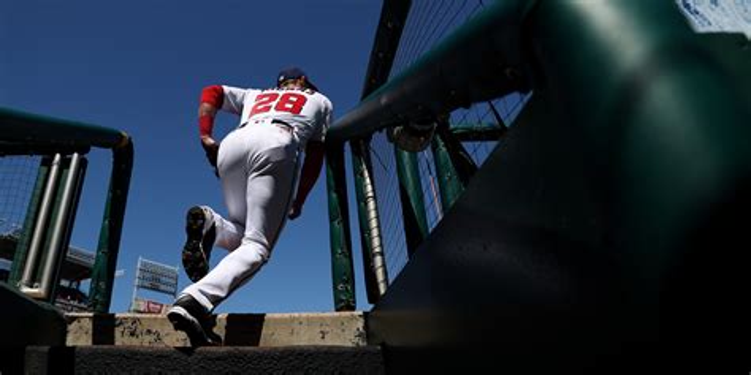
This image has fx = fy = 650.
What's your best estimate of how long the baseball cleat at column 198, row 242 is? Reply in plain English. Around 0.35 m long.
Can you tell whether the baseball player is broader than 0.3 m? yes
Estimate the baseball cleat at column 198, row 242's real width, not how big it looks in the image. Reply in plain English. Approximately 0.12 m.
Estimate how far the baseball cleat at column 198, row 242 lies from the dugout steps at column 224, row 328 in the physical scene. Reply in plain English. ~0.43 m
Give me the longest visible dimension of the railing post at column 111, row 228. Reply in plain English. My estimate is 0.94 m.
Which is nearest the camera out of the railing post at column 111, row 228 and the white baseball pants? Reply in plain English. The white baseball pants is the nearer one.
